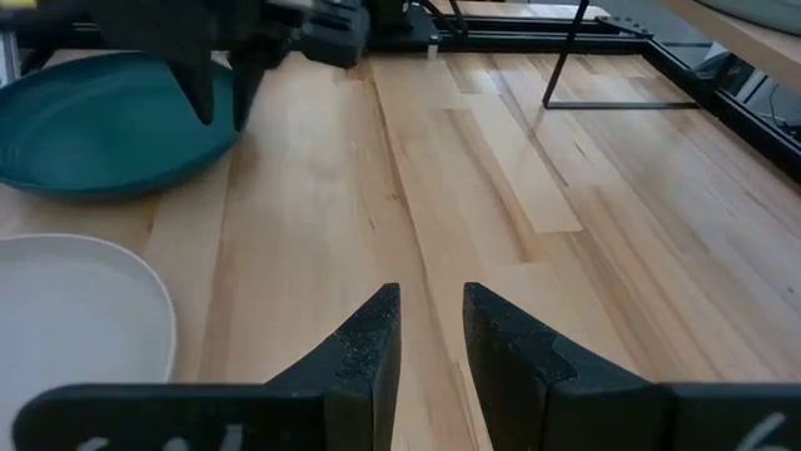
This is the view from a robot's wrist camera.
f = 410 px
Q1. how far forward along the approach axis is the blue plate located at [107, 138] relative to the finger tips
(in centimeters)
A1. Counting only the direction the gripper points, the blue plate located at [107, 138] is ahead of the jaw tips by 24 centimeters.

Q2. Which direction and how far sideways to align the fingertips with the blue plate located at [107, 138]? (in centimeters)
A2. I need to move sideways to line up with the blue plate located at [107, 138], and the move is 25 centimeters to the left.

